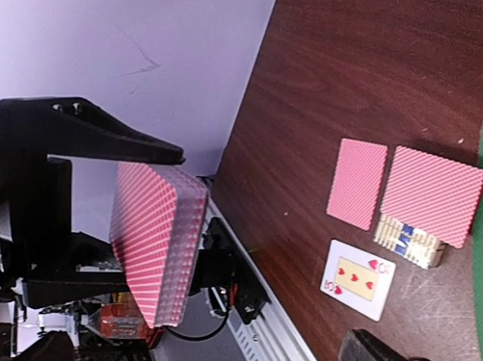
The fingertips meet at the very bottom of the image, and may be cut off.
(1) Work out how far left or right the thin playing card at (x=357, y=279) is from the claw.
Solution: 16.0 cm to the right
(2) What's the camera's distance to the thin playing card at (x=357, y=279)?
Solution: 30.6 cm
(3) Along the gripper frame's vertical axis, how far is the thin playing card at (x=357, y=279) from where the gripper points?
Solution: 13.0 cm down
